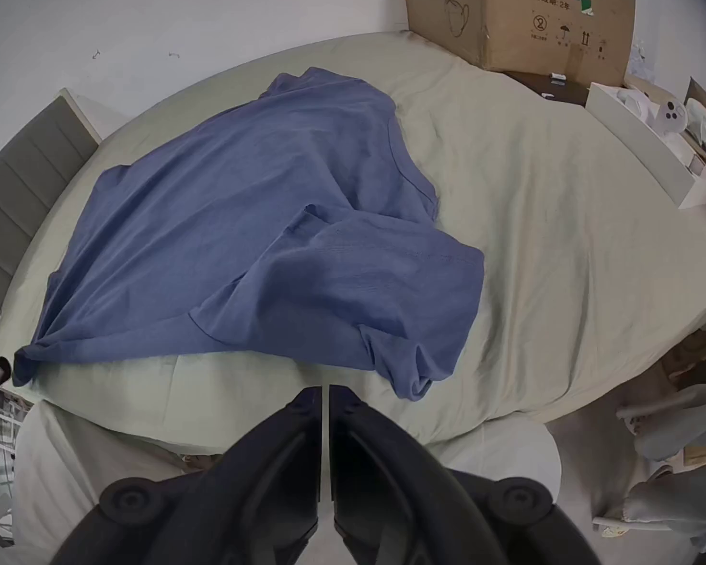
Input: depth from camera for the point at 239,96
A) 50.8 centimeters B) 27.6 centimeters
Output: A
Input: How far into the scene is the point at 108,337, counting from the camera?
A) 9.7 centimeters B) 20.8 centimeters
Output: B
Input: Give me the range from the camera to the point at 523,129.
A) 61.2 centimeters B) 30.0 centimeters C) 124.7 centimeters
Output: B
